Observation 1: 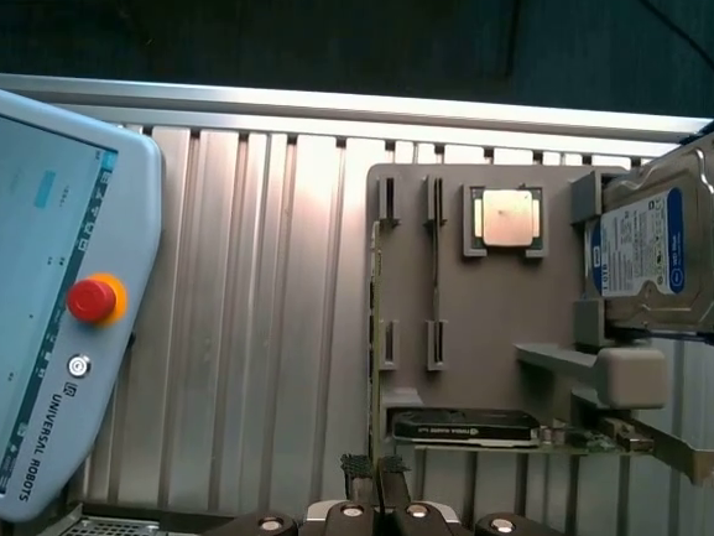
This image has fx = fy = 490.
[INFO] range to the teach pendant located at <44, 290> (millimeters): 352
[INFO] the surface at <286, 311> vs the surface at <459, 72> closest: surface at <286, 311>
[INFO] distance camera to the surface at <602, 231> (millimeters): 348
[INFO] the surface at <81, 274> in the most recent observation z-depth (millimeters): 350
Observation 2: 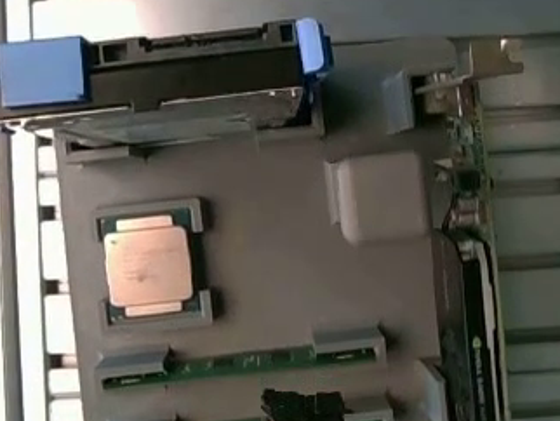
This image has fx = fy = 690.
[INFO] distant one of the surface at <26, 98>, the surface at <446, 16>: surface at <446, 16>
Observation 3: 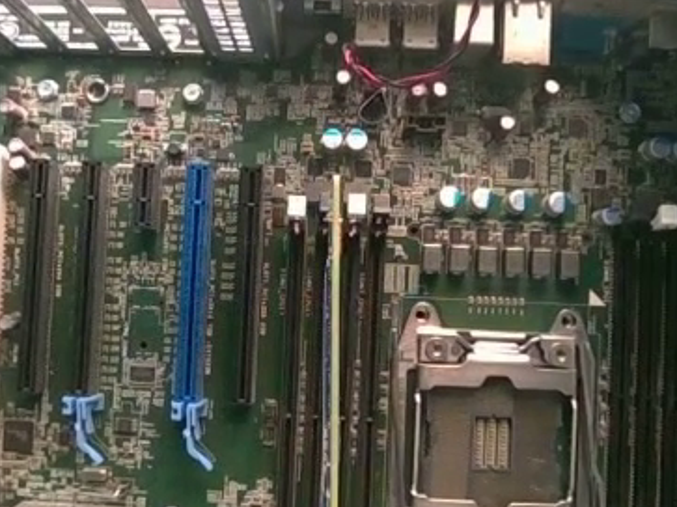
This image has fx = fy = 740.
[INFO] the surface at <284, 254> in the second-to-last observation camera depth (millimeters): 364
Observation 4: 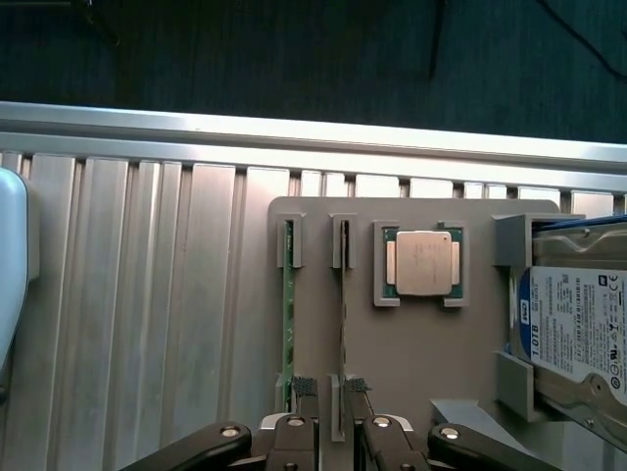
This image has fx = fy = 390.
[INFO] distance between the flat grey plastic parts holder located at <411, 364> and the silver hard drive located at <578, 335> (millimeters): 106
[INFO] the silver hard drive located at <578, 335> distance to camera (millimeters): 196
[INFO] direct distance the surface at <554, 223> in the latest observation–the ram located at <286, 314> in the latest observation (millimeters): 175
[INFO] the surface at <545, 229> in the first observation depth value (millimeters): 372
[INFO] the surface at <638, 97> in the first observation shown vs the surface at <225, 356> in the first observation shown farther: surface at <638, 97> in the first observation shown
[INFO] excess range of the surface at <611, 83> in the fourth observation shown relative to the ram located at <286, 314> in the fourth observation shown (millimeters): 934
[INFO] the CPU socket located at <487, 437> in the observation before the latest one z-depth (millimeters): 282
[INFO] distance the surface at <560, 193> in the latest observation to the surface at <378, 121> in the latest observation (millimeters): 922
